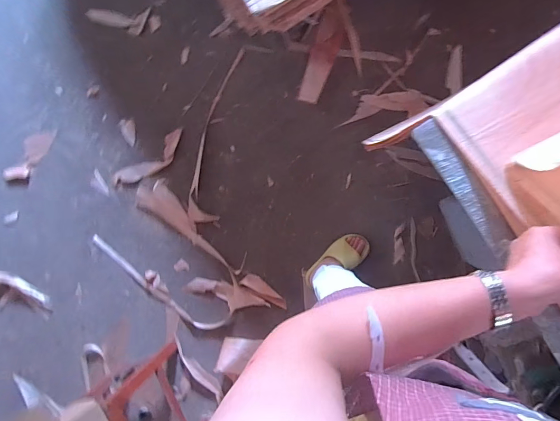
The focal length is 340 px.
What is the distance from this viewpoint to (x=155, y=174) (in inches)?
49.42

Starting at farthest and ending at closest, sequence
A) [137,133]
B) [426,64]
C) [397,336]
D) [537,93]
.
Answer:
1. [137,133]
2. [426,64]
3. [537,93]
4. [397,336]

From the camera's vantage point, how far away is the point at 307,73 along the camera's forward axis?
1216 mm

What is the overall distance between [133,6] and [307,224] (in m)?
1.088

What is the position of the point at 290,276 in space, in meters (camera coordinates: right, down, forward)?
(0.039, 0.238, 1.229)

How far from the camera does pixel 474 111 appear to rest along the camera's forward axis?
0.476 meters

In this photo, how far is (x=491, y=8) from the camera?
115.3cm

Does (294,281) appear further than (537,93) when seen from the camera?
Yes

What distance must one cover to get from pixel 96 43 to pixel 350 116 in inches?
40.54

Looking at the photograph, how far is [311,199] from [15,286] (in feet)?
3.855

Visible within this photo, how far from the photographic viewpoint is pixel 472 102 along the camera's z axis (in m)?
0.480

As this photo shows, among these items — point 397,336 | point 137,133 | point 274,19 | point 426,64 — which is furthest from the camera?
point 137,133

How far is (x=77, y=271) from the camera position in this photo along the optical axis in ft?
4.288

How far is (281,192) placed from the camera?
123.1 cm

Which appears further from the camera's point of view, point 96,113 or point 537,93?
point 96,113

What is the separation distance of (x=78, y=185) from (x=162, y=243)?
0.419 m

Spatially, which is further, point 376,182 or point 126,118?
point 126,118

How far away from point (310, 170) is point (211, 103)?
0.443 metres

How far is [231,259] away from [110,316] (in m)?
0.534

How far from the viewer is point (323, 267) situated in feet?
3.708

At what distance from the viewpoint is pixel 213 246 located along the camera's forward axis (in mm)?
1258

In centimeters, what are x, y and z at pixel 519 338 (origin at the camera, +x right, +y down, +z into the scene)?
(44.6, 23.8, 63.2)

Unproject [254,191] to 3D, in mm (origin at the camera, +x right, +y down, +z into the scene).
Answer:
(-94, -69, 1241)
